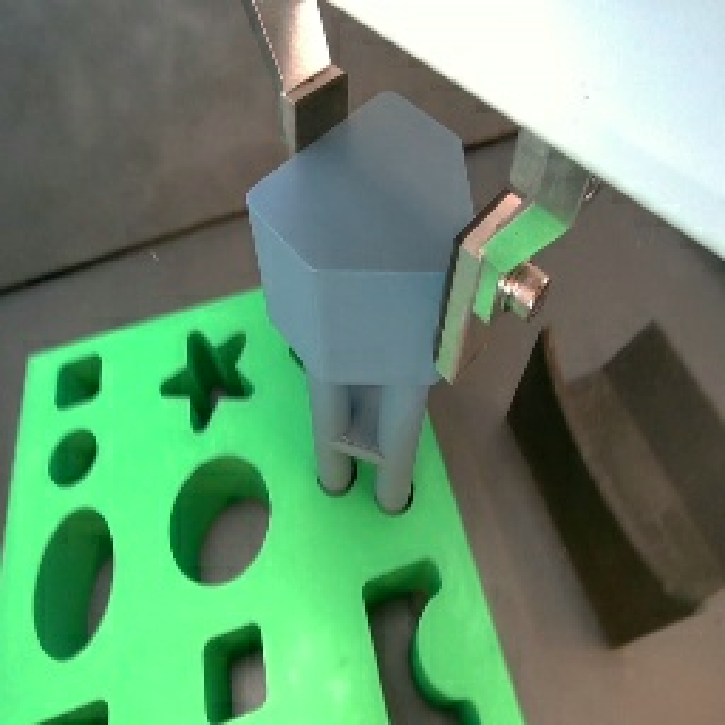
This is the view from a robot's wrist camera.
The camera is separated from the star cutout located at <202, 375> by 30cm.
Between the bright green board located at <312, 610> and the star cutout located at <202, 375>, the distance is 15cm.
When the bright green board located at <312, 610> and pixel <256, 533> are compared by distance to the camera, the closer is the bright green board located at <312, 610>.
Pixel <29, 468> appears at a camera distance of 24cm.
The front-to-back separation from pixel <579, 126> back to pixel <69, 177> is 29cm.
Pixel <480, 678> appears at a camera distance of 20cm.
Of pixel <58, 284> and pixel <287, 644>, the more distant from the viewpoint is pixel <58, 284>.
